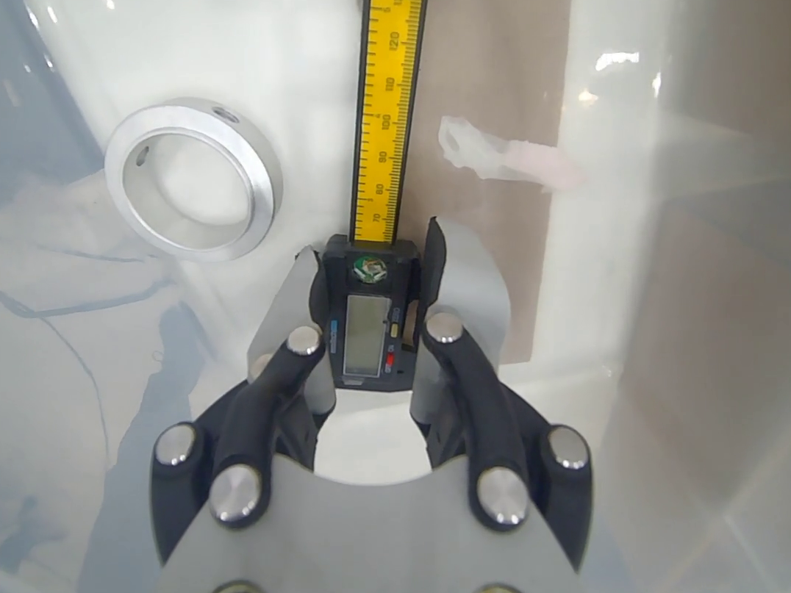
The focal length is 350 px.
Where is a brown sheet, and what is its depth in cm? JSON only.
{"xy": [495, 29], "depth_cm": 8.8}
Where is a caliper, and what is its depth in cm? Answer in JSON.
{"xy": [394, 67], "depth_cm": 8.8}
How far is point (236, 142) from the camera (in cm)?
9.4
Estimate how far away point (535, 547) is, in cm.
5.0
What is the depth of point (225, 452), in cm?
6.3
